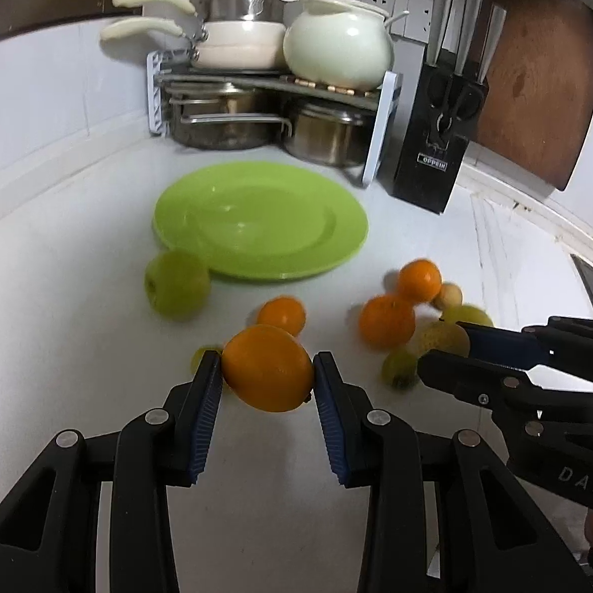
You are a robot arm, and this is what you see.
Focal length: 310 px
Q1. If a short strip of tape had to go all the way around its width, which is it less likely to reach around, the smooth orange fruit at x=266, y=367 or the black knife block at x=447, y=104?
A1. The black knife block

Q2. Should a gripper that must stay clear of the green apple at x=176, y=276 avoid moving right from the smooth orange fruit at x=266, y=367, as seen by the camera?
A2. No

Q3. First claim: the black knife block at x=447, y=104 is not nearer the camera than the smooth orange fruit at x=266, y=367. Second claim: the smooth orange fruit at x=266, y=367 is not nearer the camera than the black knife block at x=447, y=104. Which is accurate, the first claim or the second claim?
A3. The first claim

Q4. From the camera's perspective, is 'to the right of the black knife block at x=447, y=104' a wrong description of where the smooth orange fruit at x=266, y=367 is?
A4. Yes

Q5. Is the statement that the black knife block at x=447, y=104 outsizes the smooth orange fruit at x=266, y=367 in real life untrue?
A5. No

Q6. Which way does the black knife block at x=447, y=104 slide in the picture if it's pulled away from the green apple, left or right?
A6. Right

